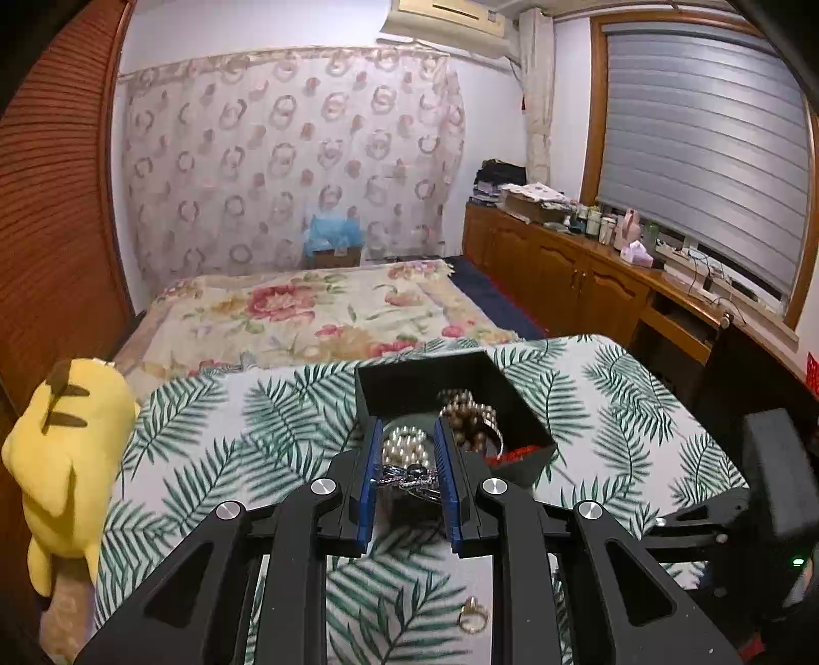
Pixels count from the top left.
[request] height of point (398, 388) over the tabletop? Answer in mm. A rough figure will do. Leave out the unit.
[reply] 31
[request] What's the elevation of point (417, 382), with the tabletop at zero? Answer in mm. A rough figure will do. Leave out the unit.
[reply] 34
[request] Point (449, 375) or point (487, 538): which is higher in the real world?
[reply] point (487, 538)
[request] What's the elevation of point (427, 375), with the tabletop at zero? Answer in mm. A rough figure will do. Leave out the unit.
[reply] 39
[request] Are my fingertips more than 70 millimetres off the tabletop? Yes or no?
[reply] yes
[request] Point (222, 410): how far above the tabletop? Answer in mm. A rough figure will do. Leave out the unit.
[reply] 0
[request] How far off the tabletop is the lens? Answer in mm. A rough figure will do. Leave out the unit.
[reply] 225
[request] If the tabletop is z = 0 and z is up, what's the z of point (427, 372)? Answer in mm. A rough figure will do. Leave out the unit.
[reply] 43
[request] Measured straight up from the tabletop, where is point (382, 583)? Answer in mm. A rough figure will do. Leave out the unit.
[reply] 0
